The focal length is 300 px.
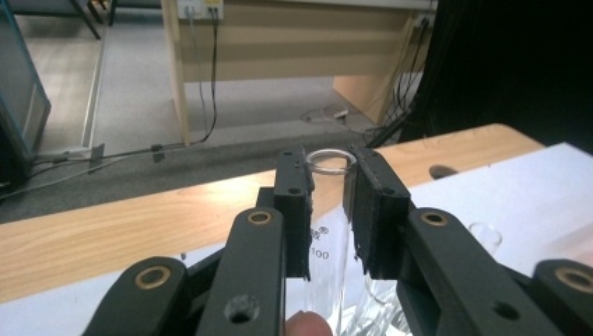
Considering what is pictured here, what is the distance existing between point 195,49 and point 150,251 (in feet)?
3.900

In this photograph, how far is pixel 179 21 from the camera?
1184 mm

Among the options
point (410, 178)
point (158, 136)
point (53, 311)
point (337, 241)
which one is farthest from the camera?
point (158, 136)

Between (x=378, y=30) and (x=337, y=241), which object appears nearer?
(x=337, y=241)

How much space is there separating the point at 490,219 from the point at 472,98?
3.737ft

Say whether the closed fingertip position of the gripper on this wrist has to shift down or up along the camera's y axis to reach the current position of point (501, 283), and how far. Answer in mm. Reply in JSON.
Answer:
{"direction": "down", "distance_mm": 18}

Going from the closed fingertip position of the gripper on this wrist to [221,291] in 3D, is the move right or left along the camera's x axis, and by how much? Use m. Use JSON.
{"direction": "left", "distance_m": 0.023}

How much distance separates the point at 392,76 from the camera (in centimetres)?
170.4

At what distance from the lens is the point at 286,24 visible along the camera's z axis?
1.356 m

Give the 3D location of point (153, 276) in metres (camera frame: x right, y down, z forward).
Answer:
(-0.029, 0.022, 0.061)

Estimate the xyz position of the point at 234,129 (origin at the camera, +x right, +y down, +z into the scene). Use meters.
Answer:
(-0.351, -0.217, 1.720)

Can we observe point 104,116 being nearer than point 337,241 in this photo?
No

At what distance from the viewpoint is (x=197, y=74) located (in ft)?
4.395

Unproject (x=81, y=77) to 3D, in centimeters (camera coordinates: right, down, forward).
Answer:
(-146.3, -61.5, 205.3)

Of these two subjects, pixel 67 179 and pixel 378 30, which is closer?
pixel 67 179

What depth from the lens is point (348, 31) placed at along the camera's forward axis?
4.902ft

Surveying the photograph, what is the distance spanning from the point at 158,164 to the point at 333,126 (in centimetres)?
100.1

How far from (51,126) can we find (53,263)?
5.632 feet

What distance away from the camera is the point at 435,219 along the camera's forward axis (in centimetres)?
7.4

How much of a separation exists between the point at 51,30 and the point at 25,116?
2.096 meters

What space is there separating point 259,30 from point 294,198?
1400 millimetres

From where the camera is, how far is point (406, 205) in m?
0.079

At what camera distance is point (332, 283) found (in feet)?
0.319

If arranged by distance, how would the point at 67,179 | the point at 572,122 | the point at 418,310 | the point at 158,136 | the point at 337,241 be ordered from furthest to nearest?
the point at 158,136, the point at 67,179, the point at 572,122, the point at 337,241, the point at 418,310

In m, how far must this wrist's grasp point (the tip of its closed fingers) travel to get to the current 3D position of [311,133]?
1.669

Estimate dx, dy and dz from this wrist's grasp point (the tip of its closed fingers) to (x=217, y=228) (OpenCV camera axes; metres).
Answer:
(-0.087, 0.058, 0.187)

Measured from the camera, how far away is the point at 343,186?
9.4 cm
